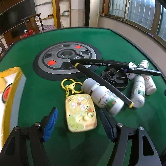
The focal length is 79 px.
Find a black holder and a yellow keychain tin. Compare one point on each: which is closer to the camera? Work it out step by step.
Black holder: at (115, 79), depth ≈ 15.9 cm
Yellow keychain tin: at (81, 113), depth ≈ 11.6 cm
Compare the depths: 11.6 < 15.9
Closer to the camera: yellow keychain tin
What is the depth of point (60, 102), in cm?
15.0
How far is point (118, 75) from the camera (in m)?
0.16
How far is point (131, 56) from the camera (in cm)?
26.4
